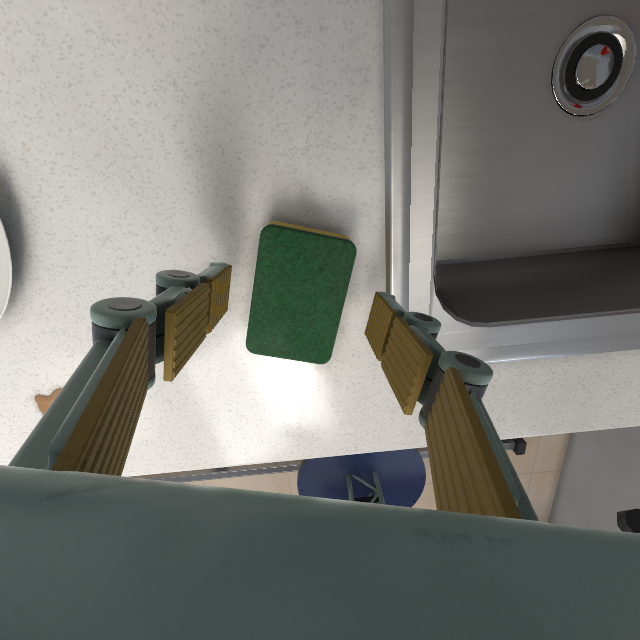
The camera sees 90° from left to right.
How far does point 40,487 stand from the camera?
2.7 cm

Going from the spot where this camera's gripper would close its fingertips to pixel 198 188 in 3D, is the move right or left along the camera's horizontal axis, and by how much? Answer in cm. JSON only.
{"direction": "left", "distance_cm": 7.3}

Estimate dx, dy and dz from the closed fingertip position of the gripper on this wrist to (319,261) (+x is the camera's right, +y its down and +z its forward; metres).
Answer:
(0.011, -0.034, 0.015)

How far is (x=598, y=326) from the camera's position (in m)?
0.275

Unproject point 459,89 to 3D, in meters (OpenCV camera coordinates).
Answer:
(0.154, -0.254, 0.354)

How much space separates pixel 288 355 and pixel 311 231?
3.59 inches

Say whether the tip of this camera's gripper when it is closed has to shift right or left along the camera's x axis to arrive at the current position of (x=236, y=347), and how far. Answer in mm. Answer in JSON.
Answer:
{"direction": "left", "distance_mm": 59}

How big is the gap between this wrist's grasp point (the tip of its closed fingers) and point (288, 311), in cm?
2.9

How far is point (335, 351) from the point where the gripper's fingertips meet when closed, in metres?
0.087

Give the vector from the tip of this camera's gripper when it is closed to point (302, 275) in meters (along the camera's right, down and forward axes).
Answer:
(0.000, -0.025, 0.018)

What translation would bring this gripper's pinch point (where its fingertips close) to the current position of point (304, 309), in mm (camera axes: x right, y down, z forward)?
(1, -2, 27)

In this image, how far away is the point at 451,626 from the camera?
0.023 metres

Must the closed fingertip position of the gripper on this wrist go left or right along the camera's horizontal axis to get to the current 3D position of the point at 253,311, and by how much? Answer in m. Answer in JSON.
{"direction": "left", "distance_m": 0.035}

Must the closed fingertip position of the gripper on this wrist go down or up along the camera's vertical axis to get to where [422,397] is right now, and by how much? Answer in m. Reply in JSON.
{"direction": "down", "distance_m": 0.042}

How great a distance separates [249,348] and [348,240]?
0.344 ft

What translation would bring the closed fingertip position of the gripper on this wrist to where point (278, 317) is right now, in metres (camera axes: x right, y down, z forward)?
(-0.018, 0.004, 0.029)

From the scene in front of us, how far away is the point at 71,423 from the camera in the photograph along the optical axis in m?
0.064

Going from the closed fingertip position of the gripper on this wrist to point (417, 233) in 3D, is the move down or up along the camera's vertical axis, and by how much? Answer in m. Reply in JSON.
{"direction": "up", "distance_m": 0.059}

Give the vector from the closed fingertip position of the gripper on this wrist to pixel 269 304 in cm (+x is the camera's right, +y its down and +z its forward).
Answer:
(-2.4, -0.5, 2.5)

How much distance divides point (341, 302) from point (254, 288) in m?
0.061
